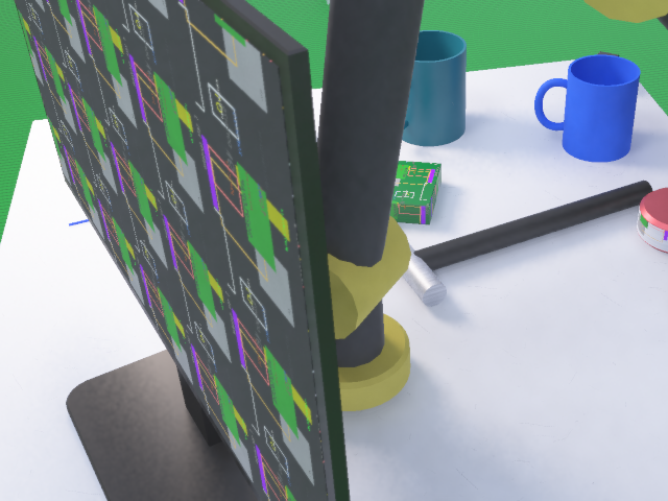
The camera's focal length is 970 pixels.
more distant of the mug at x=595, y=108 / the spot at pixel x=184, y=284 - The mug at x=595, y=108.
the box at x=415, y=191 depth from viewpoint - 1075 mm.
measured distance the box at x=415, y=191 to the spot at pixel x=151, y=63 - 599 mm.
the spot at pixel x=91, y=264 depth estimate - 1052 mm.
